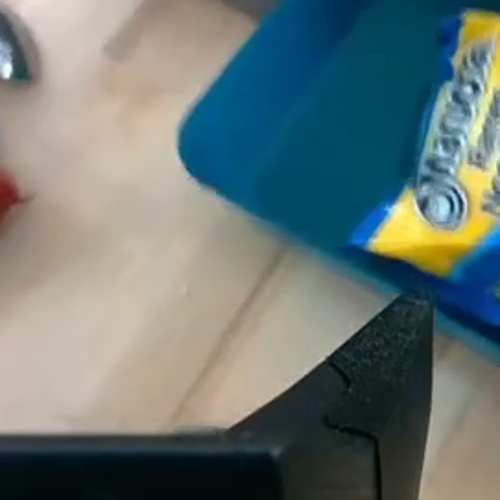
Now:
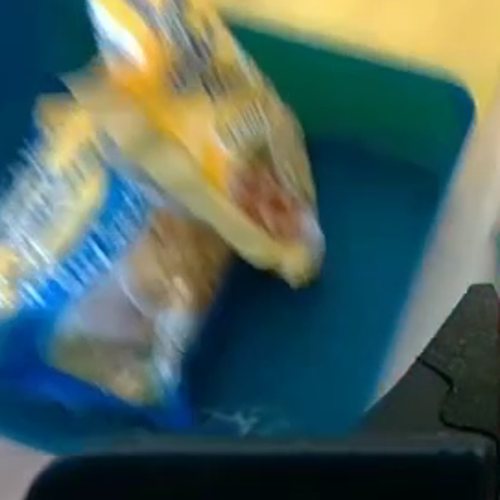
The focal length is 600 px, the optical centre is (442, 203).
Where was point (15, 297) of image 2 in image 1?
[491, 225]
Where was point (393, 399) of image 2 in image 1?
on the gripper
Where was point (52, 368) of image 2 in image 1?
out of view
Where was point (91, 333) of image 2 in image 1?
out of view
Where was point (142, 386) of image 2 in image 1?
out of view
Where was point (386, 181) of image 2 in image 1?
out of view
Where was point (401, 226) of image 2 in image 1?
out of view
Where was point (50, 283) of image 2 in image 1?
out of view
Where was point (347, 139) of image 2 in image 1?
out of view
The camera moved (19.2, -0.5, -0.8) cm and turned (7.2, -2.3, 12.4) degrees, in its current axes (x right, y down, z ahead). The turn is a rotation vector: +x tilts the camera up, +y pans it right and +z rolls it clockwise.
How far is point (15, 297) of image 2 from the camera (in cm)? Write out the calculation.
Match in image 1: (491, 225)
Lens distortion: too large to triangulate
Depth by eye ≈ 22.4 cm
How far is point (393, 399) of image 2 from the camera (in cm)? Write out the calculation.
Match in image 1: it moves with the camera, so can't triangulate
Depth by eye ≈ 6.5 cm
